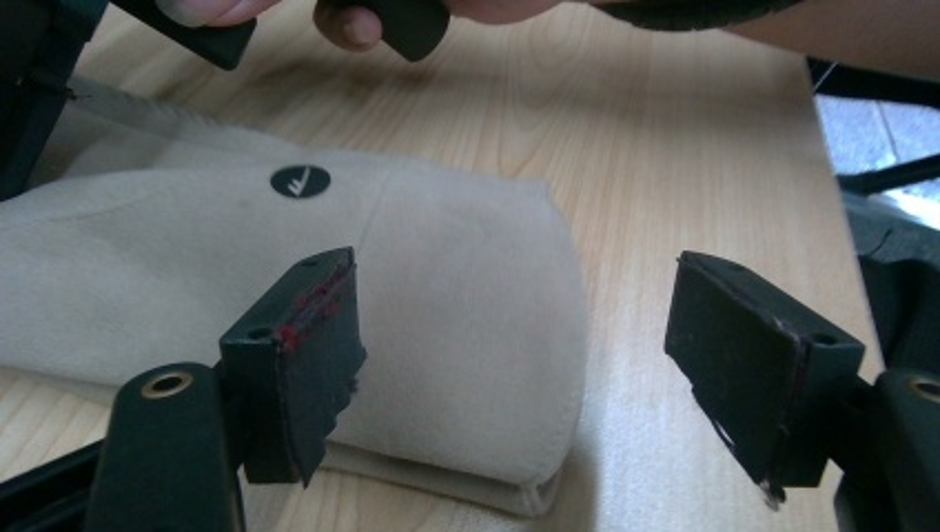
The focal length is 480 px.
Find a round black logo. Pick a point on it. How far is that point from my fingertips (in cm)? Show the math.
Where the fingertips would meet: at (511, 298), depth ≈ 11.4 cm
Round black logo: at (298, 182), depth ≈ 15.1 cm
Ahead = object depth − fingertip depth = 15.1 − 11.4 = 3.7 cm
Right of the fingertips ≈ -6.4 cm
Down from the fingertips ≈ -3.4 cm
Straight-line distance = √(ahead² + right² + down²) = √(3.7² + (-6.4)² + (-3.4)²) = 8.1 cm
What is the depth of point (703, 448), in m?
0.126
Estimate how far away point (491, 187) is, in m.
0.169
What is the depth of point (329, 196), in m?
0.149
